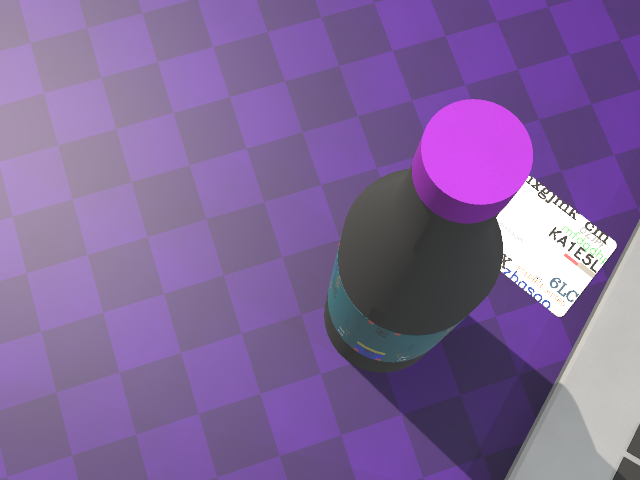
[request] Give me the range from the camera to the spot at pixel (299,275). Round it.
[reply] 46 cm.
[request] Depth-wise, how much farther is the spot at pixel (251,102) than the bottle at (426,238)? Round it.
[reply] 22 cm.
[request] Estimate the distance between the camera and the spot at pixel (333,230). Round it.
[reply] 46 cm.
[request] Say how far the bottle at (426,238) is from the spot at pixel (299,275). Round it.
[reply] 20 cm.
